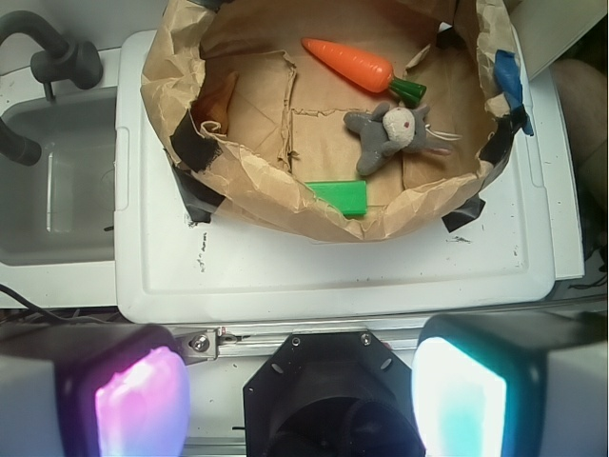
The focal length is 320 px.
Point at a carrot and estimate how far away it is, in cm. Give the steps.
Location: (349, 63)
Endpoints: (355, 82), (369, 52)
Size in the image = sqrt((369 - 355)^2 + (82 - 52)^2) = 33 px
Real size ≈ 2.9 cm
Distance from the camera = focal length * real size / size in the image = 320 * 2.9 / 33 = 28.1 cm
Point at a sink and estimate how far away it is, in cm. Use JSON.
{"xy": [52, 187], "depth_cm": 35.7}
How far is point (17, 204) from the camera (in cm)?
34.7
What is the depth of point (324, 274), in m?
0.29
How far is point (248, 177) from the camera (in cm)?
17.2
